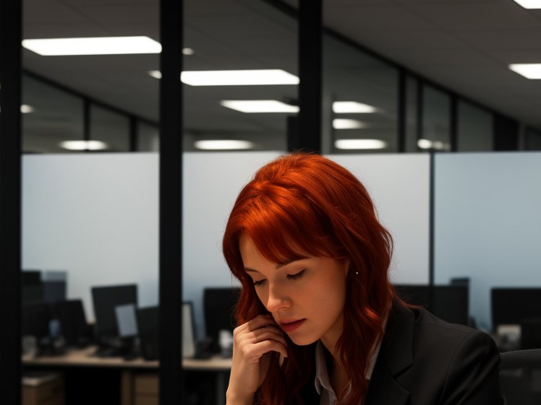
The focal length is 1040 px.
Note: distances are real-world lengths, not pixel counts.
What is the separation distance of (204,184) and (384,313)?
2635 millimetres

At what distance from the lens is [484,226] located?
437 cm

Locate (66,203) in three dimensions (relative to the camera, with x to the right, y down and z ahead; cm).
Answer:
(-90, 0, 465)

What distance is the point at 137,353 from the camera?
5.62 meters

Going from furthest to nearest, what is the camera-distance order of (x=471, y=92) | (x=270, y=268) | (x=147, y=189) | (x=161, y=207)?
(x=471, y=92)
(x=147, y=189)
(x=161, y=207)
(x=270, y=268)

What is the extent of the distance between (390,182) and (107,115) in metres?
1.45

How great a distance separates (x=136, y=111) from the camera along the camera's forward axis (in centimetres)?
478

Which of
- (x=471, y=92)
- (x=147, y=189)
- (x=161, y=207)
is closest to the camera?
(x=161, y=207)

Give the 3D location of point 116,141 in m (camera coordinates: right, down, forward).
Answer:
(-0.74, -0.30, 5.07)

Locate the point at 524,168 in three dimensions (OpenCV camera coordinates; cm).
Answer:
(107, -14, 437)

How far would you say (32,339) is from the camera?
5001 mm

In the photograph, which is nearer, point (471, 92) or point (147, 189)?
point (147, 189)

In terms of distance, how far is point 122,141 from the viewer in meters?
5.06

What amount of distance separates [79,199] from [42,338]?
978mm

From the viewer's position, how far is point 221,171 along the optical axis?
433 centimetres

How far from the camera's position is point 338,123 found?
4775 mm

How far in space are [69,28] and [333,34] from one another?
4.21 feet

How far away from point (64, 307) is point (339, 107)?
1652 millimetres

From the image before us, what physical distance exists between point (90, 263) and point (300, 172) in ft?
10.6

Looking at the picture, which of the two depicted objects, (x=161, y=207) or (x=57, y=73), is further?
(x=57, y=73)

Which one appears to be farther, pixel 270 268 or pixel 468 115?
pixel 468 115

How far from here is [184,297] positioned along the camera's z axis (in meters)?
4.82

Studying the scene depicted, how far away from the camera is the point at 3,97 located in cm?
404
